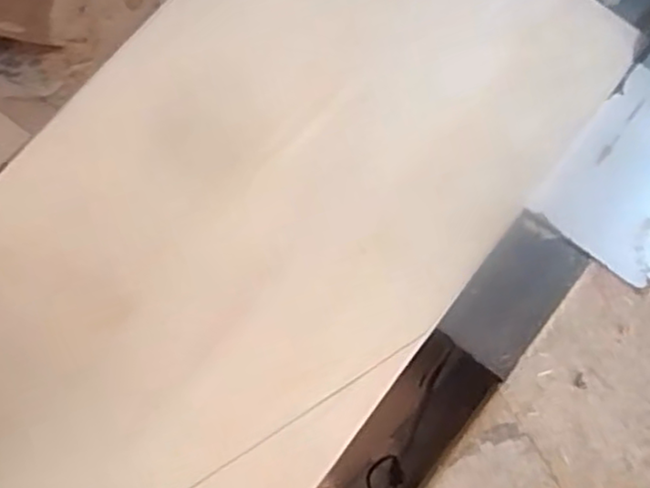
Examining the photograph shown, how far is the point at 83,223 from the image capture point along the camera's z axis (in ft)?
1.660

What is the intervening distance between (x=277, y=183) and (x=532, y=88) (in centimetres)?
21.7

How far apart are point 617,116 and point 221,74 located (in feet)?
1.041

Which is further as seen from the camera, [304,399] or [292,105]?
[292,105]

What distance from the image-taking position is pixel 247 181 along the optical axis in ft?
1.722

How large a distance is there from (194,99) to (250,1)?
0.091 meters

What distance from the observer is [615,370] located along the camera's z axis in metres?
0.516

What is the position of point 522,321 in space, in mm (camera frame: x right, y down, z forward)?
(149, 58, 523)

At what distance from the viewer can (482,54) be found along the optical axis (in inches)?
21.95

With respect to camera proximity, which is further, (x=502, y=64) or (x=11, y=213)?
(x=502, y=64)

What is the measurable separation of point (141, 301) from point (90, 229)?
0.216 ft

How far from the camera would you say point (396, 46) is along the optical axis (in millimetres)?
551

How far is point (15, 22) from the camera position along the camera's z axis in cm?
146.9

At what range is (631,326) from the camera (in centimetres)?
52.5

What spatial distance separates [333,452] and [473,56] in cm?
32.4

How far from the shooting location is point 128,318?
490mm

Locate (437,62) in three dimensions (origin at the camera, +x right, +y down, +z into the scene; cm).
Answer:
(8.8, -14.2, 55.2)

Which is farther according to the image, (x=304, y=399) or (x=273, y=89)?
(x=273, y=89)

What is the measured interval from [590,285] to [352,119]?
222 millimetres

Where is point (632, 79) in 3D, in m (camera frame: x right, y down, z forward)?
(0.251, -0.134, 0.572)

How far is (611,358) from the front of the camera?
20.39 inches
